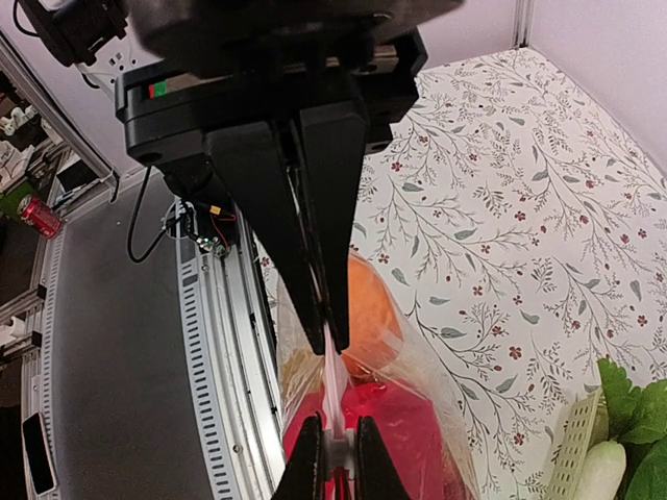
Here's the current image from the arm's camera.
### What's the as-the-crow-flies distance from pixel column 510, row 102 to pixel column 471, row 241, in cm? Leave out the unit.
32.2

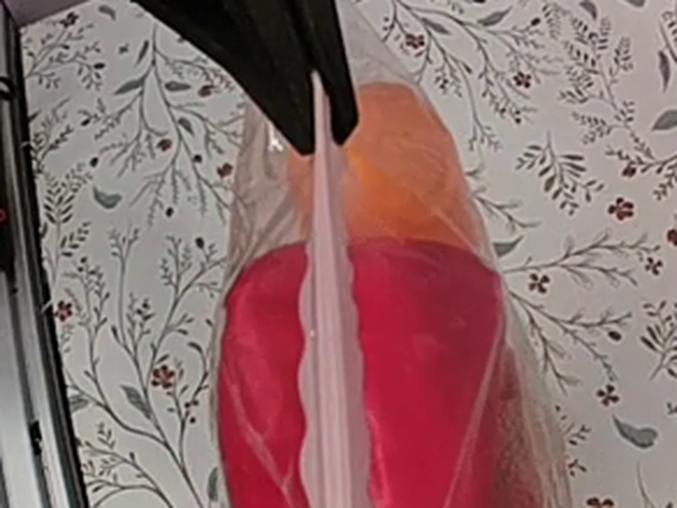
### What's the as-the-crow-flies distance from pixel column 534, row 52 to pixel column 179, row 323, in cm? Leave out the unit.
32.5

